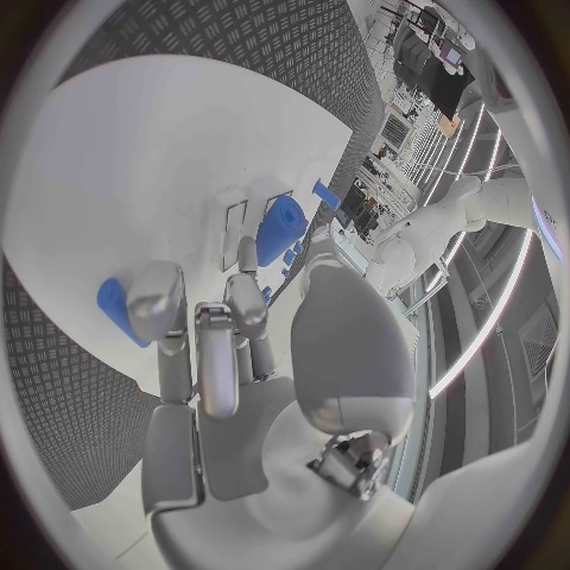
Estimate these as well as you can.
The spot at column 228, row 222 has a depth from the camera of 10 cm.
The spot at column 236, row 236 has a depth from the camera of 12 cm.
The spot at column 141, row 359 has a depth from the camera of 10 cm.
The spot at column 273, row 140 has a depth from the camera of 10 cm.
The spot at column 145, row 360 has a depth from the camera of 11 cm.
The spot at column 156, row 217 has a depth from the camera of 7 cm.
Along the camera's viewing axis, the spot at column 287, row 156 is 13 cm out.
